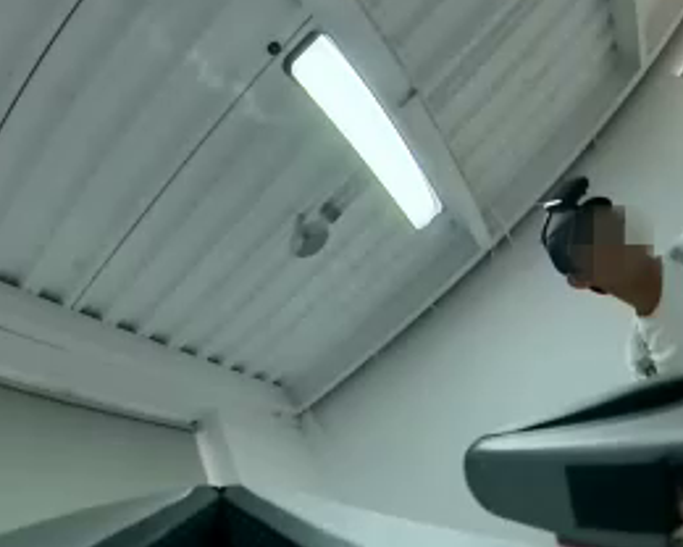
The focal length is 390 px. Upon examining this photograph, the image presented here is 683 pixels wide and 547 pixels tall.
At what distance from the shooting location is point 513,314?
2.853m

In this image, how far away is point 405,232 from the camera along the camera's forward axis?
8.809 feet

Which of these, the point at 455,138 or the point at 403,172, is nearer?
the point at 403,172

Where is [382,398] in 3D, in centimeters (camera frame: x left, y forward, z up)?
(-32.3, 295.3, -91.0)

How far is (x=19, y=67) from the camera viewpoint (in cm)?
100.0

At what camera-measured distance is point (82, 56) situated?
111.8 cm

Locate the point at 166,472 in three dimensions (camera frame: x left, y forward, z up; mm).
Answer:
(879, 1844, -1092)

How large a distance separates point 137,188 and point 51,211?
1.331 ft

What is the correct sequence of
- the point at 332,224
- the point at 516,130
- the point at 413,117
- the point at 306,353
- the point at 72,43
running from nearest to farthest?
1. the point at 72,43
2. the point at 413,117
3. the point at 332,224
4. the point at 516,130
5. the point at 306,353

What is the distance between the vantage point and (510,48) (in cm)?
219.8

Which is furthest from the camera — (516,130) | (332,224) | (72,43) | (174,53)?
(516,130)

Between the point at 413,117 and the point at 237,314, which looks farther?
the point at 237,314

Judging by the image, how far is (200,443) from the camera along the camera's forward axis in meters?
2.233

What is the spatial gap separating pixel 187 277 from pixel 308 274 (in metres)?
0.769

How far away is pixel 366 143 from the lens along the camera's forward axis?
1.592m

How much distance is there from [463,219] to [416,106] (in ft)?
3.207

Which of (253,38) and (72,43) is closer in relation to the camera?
(72,43)

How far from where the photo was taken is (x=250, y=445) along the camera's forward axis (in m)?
2.357

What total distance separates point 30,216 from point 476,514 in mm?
2983

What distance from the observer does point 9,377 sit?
135.0 cm

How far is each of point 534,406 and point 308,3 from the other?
254.4 cm

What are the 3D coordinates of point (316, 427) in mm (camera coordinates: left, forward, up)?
(154, 3044, -1205)

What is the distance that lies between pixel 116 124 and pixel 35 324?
1.010 m
